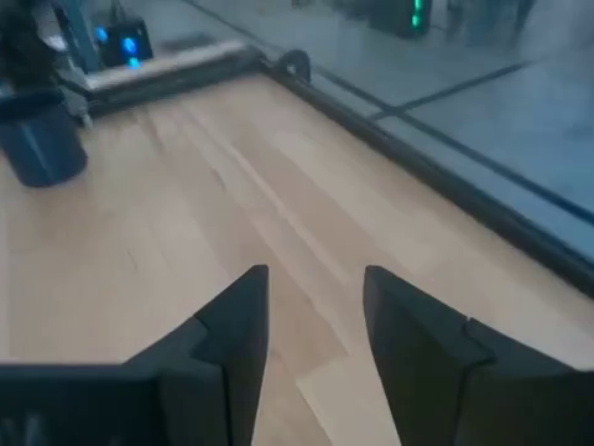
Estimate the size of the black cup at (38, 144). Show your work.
Real size ≈ 12.2 cm
Edge pixels: (16, 95), (56, 183)
Size in pixels = √((56 - 16)² + (183 - 95)²) = 97 px
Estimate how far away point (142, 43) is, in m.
2.496
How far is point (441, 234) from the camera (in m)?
0.400
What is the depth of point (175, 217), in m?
0.443
